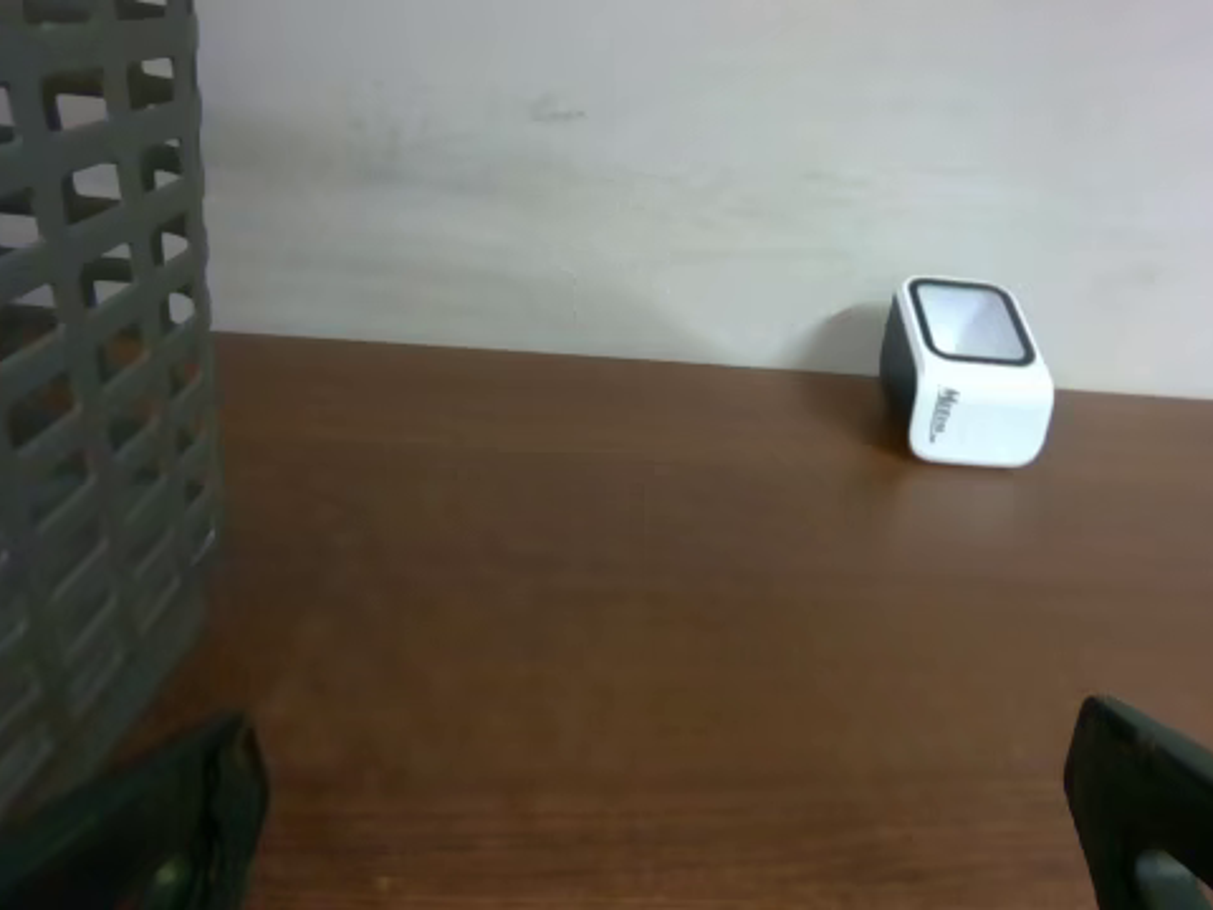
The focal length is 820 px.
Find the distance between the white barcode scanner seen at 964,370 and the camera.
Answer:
509 mm.
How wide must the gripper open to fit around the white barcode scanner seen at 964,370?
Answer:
112 mm.
